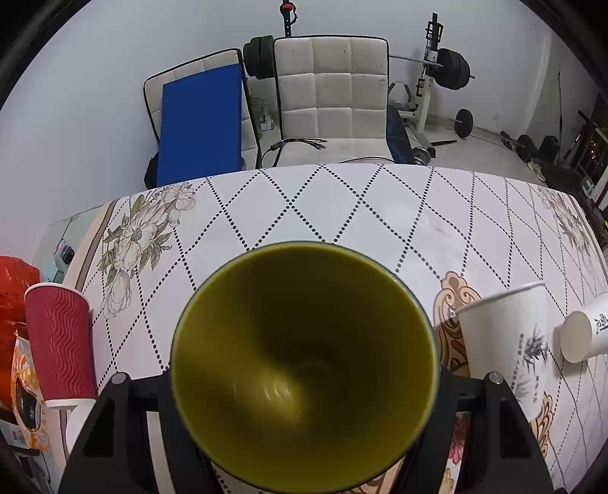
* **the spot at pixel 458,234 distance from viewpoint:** 7.6 inches
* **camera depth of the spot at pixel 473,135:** 65.2 inches
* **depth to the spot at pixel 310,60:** 22.6 inches
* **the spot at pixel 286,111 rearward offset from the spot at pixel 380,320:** 25.5 inches
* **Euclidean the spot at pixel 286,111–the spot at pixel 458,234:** 30.1 inches
